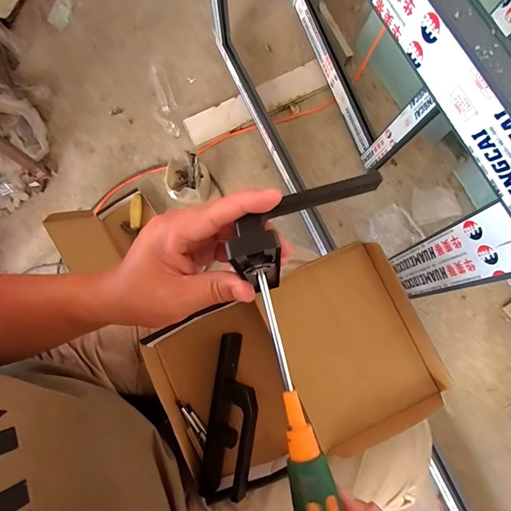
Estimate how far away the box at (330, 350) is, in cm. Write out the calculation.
Opposite edges: (150, 376), (449, 376)
Actual size ≈ 35.1 cm
Size in pixels = 449 − 150 = 299 px
Focal length ≈ 330 px
Distance = focal length × actual size ÷ size in pixels = 330 × 35.1 ÷ 299 = 38.7 cm
